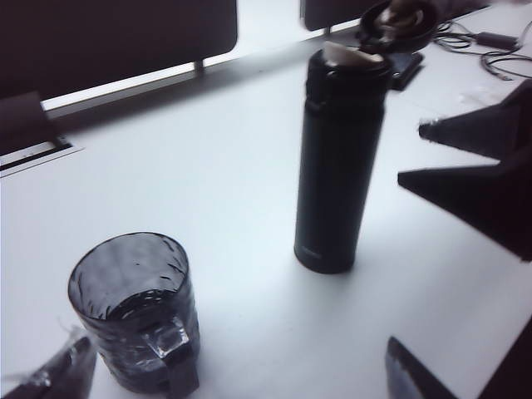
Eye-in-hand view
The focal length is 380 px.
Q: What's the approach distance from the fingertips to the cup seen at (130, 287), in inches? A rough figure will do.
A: 7
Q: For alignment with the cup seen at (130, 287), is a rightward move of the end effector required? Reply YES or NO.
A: NO.
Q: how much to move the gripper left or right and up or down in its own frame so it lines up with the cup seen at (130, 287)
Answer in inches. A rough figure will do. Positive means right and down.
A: [-4, 5]
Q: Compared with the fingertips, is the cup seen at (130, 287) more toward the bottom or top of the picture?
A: Top.
